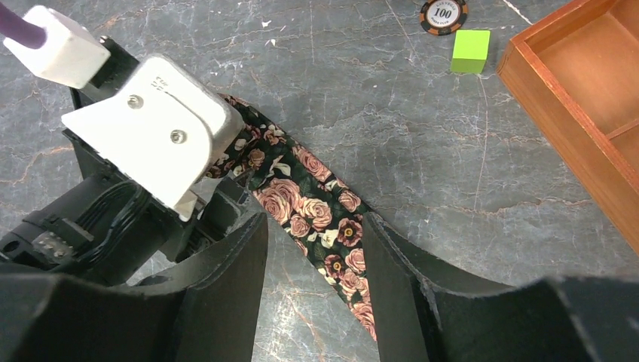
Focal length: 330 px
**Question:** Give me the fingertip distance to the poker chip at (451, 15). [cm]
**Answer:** 24.2

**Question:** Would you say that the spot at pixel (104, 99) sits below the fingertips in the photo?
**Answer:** no

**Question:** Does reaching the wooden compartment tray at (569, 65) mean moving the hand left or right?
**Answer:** right

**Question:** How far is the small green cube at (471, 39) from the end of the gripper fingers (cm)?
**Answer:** 20.6

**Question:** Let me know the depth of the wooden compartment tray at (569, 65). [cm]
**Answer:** 25.0

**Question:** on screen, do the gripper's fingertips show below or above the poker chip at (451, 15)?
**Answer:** below

